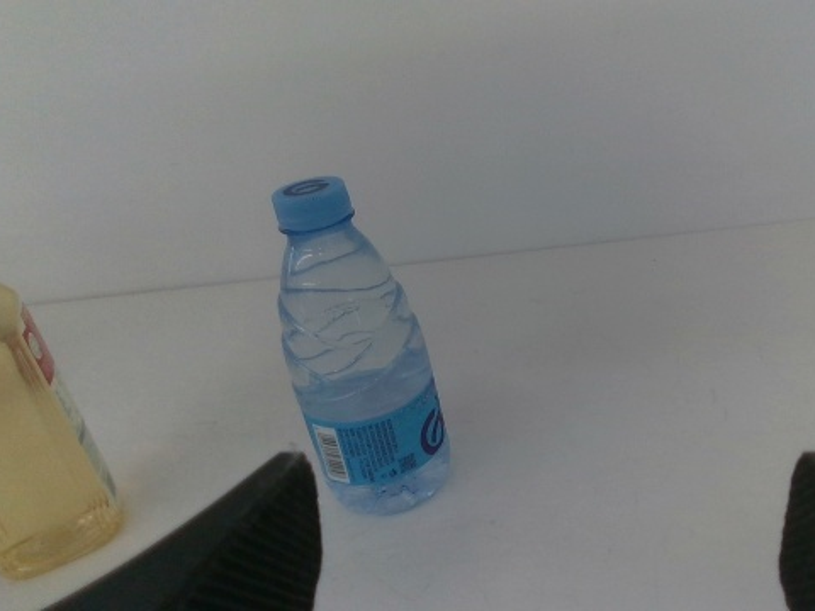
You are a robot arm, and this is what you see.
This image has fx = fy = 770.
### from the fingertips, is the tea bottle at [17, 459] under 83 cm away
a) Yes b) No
a

